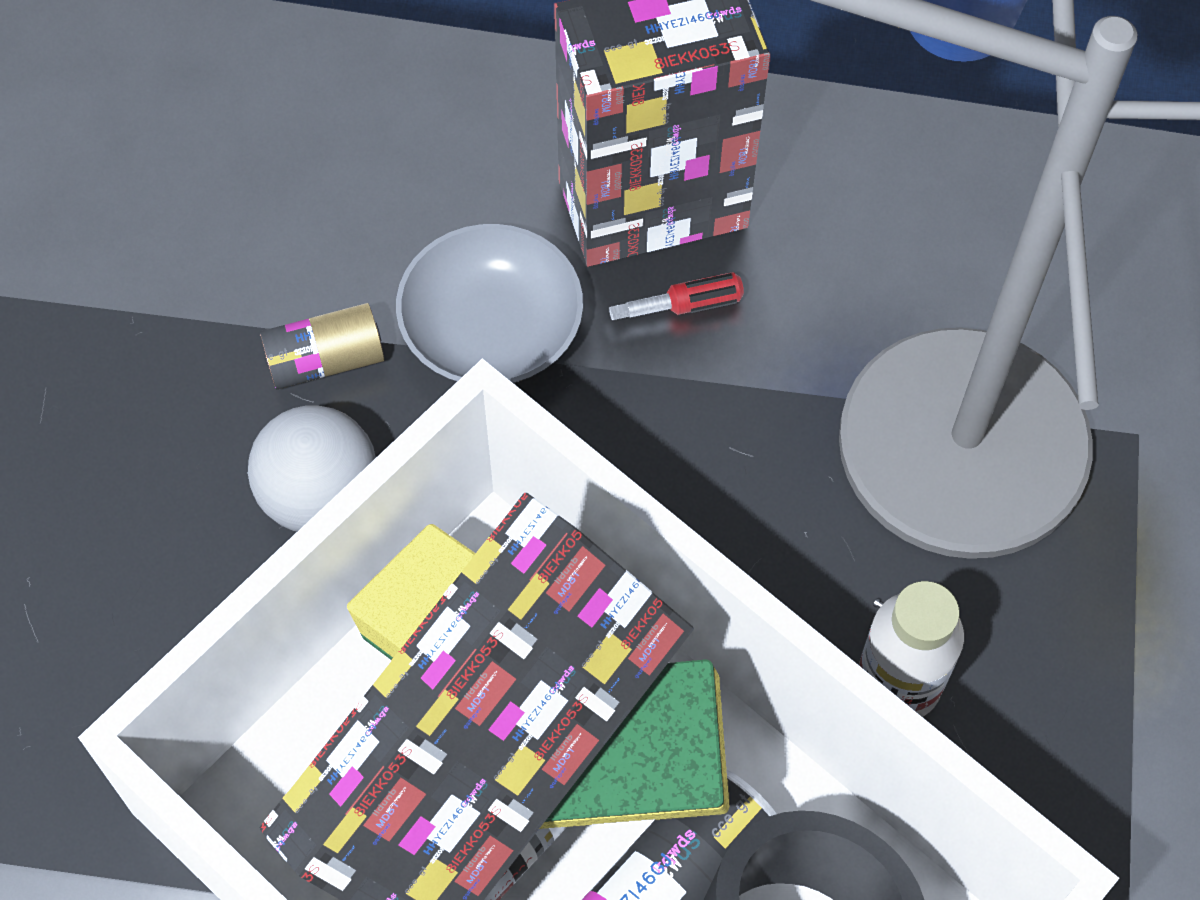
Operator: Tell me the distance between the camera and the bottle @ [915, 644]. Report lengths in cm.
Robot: 96.2 cm.
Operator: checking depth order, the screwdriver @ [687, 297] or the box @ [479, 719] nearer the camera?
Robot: The box.
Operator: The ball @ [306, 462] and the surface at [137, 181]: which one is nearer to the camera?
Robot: The ball @ [306, 462].
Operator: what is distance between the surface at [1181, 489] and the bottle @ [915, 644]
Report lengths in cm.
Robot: 22.5 cm.
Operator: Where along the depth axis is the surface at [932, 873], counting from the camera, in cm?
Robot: 100.0 cm.
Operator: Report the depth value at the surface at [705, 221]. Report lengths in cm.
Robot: 115.1 cm.
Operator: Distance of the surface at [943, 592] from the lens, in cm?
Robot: 96.5 cm.
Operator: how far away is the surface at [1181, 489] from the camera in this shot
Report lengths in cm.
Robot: 109.9 cm.
